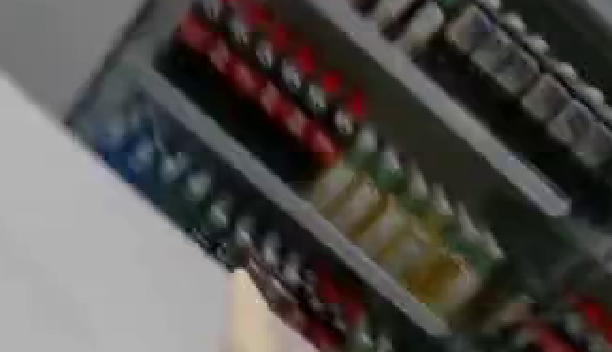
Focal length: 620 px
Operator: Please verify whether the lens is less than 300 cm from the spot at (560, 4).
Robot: yes
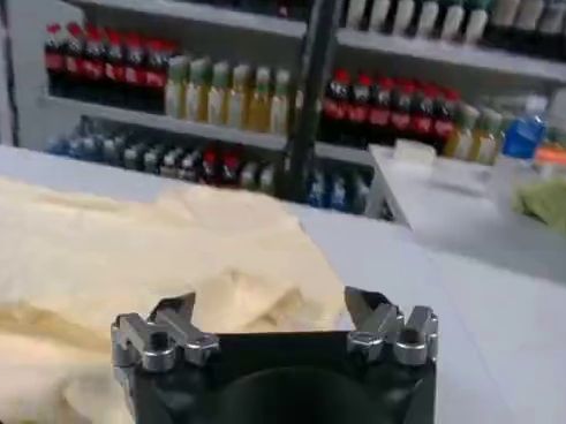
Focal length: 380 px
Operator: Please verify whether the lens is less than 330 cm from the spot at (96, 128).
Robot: yes
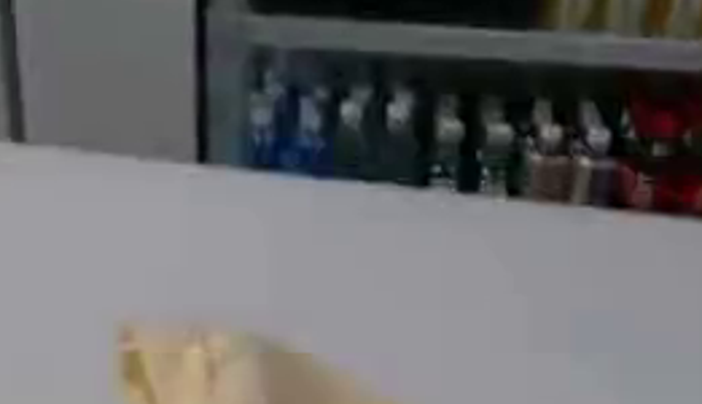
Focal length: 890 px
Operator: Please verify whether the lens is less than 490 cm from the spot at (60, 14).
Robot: yes
